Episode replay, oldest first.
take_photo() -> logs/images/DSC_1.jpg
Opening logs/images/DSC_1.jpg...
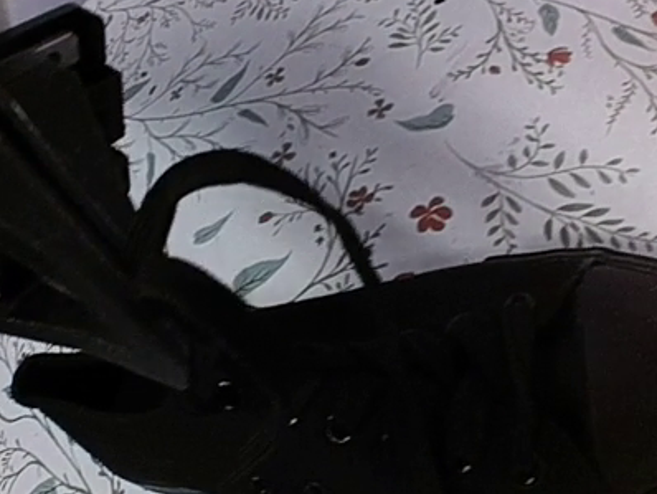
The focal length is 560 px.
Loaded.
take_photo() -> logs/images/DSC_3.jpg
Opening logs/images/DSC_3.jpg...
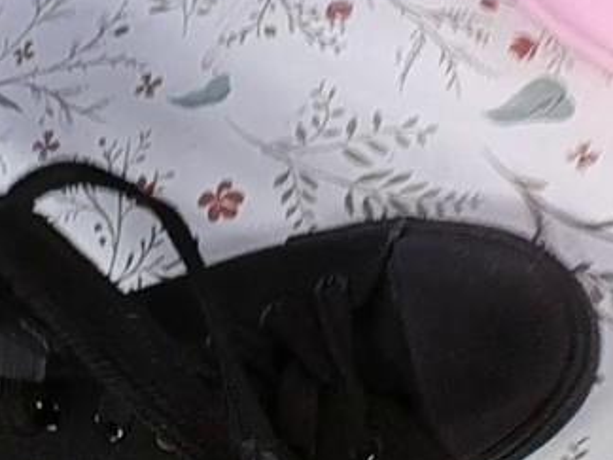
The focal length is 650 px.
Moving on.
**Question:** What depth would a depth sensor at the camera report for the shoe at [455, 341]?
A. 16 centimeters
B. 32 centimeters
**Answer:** A

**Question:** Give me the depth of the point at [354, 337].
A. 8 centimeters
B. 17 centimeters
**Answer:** B

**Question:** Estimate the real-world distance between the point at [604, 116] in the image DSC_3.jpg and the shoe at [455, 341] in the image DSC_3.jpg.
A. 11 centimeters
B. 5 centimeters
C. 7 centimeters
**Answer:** A

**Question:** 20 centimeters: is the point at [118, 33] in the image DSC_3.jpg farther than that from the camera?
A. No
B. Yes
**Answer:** B

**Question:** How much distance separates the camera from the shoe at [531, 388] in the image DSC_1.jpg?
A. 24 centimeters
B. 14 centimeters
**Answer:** B

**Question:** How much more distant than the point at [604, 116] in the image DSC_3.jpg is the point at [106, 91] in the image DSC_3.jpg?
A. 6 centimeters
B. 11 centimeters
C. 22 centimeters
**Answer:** A

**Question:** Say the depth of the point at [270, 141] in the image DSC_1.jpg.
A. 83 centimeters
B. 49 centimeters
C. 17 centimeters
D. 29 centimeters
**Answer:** D

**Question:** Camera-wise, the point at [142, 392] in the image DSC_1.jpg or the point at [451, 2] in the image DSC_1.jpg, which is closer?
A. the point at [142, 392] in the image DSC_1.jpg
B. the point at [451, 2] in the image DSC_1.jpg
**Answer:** A

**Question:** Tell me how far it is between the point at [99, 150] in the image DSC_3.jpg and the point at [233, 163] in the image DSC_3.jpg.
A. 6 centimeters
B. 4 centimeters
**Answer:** A

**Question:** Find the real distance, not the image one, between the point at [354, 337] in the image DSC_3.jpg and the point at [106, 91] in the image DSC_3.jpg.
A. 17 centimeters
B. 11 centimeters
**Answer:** A

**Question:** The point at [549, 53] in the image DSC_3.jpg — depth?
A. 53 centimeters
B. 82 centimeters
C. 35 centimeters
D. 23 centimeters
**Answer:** D

